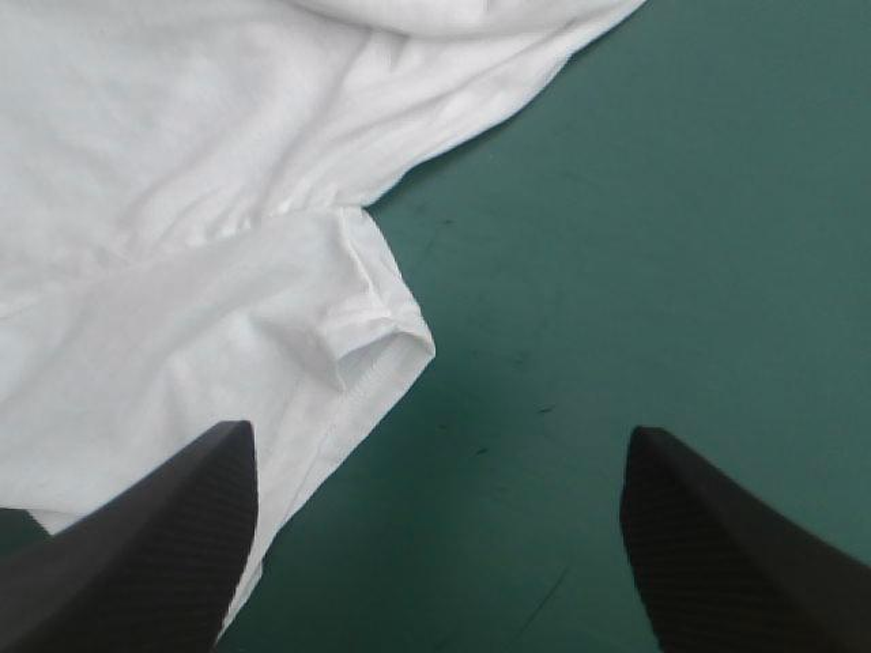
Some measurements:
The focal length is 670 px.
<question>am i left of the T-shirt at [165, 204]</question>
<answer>No.</answer>
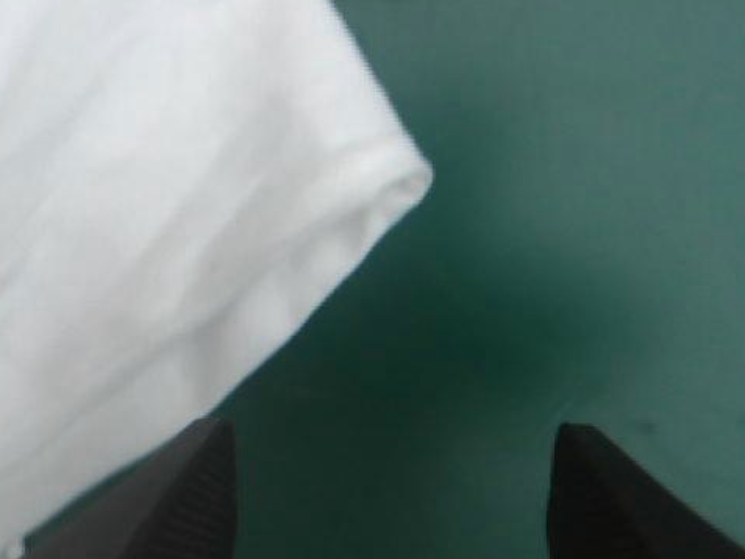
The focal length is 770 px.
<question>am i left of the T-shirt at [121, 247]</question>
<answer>No.</answer>
